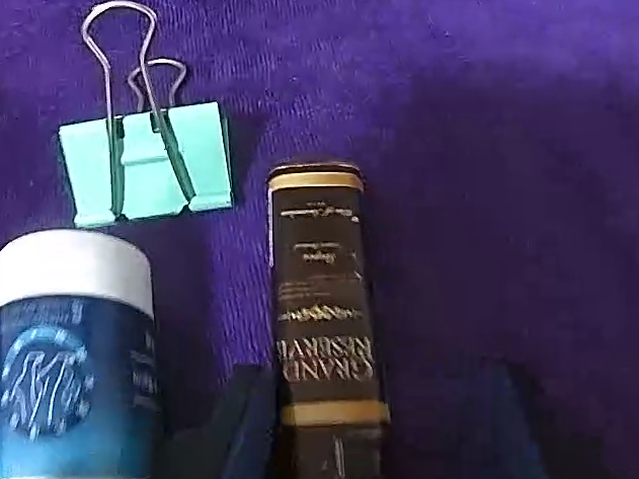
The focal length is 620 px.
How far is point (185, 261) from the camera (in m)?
0.14
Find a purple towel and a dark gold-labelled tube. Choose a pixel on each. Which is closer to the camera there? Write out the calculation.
Purple towel: at (497, 88), depth ≈ 17.8 cm
Dark gold-labelled tube: at (325, 321), depth ≈ 13.1 cm
Comparison: 13.1 < 17.8
Closer to the camera: dark gold-labelled tube
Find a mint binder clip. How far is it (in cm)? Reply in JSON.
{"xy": [146, 169], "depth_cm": 14.4}
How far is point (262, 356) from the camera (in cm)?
13.5
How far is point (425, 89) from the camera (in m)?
0.18
